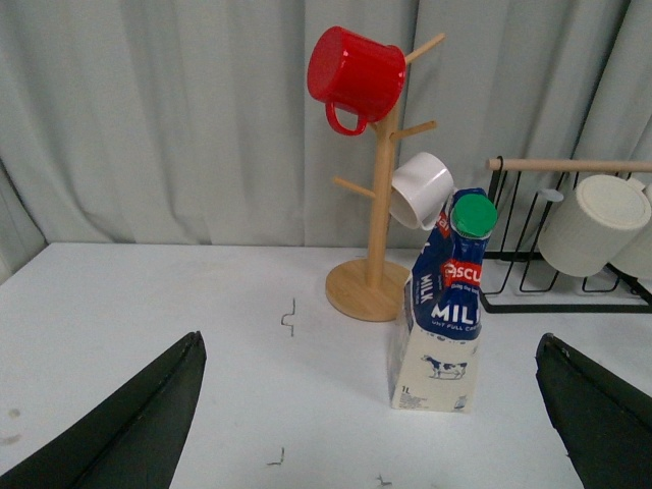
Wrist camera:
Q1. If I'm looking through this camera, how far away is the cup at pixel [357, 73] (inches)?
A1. 14.0 inches

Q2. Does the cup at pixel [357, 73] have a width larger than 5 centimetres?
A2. Yes

